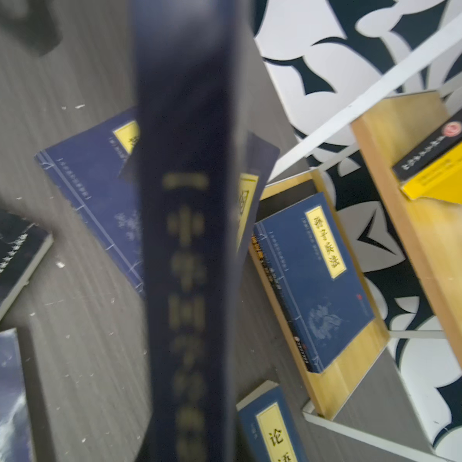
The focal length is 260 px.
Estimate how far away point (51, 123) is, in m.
0.29
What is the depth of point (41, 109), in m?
0.28
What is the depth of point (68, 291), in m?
0.26
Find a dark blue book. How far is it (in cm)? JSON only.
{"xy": [265, 417], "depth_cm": 30.6}
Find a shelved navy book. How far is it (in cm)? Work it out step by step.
Pixel: (304, 255)
Endpoints: (284, 209), (344, 348)
Apparent span = sqrt((344 - 284)^2 + (348 - 209)^2) = 151 px
Real span ≈ 18.5 cm
Depth = focal length * real span / apparent span = 260 * 18.5 / 151 = 31.9 cm
